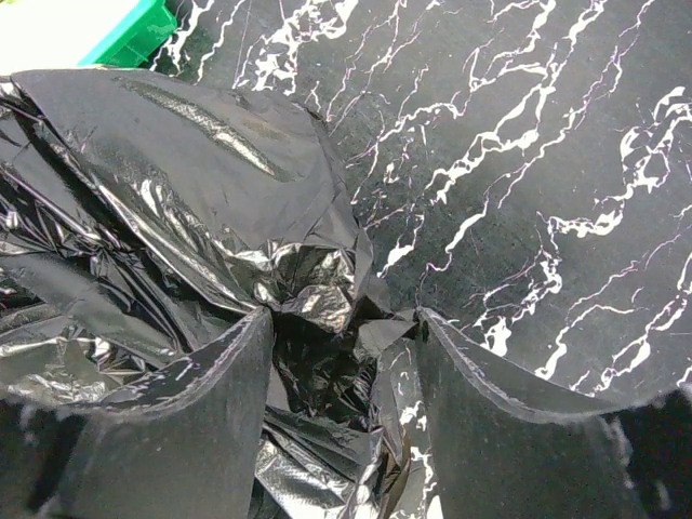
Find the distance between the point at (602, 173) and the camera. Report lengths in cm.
38.9

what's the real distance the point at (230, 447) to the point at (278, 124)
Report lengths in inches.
4.4

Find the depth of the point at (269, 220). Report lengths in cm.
13.9

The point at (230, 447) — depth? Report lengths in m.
0.092

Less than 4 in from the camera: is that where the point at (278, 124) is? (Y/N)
N.

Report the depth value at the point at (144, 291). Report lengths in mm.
147

